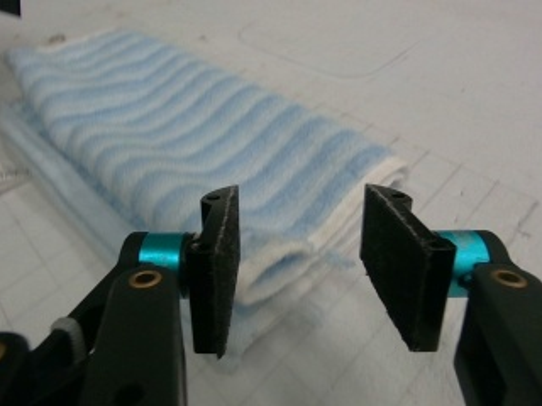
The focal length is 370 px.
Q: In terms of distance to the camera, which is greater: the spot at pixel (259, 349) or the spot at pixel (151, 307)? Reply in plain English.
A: Of the spot at pixel (259, 349) and the spot at pixel (151, 307), the more distant from the viewpoint is the spot at pixel (259, 349).
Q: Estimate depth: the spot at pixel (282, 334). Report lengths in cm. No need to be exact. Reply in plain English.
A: From the lens, the spot at pixel (282, 334) is about 15 cm away.
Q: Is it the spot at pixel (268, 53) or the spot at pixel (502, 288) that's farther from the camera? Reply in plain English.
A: Between the spot at pixel (502, 288) and the spot at pixel (268, 53), the one that lies farther from the camera is the spot at pixel (268, 53).
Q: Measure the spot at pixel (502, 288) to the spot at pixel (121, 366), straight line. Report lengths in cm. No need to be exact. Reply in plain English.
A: The real-world distance between the spot at pixel (502, 288) and the spot at pixel (121, 366) is approximately 6 cm.
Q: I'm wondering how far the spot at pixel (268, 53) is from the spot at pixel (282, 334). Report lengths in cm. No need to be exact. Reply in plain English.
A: The direct distance between the spot at pixel (282, 334) and the spot at pixel (268, 53) works out to 24 cm.
